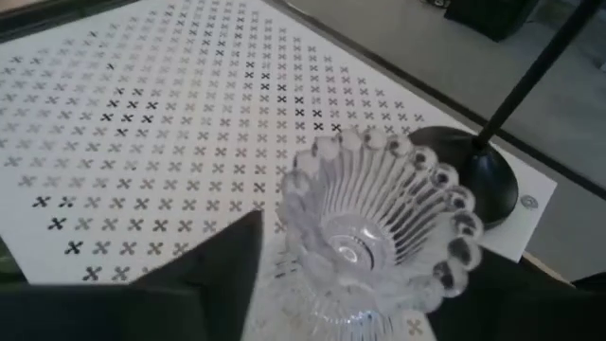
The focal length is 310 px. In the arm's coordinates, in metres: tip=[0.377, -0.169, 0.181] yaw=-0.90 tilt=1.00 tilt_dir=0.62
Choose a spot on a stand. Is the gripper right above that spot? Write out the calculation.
Stand: pixel (484, 180)
Where the gripper would land: (333, 225)
Gap right in the image ≈ 0.080 m
Gap up in the image ≈ 0.038 m
Image right, in the arm's axes = (cos(yaw), sin(yaw)) = (cos(-0.90), sin(-0.90)) = (0.622, -0.783)
Image up, in the arm's axes = (-sin(yaw), cos(yaw)) = (0.783, 0.622)
Move = gap right × image right + gap up × image up = 0.080 × (0.622, -0.783) + 0.038 × (0.783, 0.622) = (0.080, -0.039) m
Goal = tip + move = (0.377, -0.169) + (0.080, -0.039) = (0.457, -0.208) m
Distance to move = √(0.080² + (-0.039)²) = 0.089 m
Lined up (within 0.02 m)? 0.089 ≥ 0.02, so no
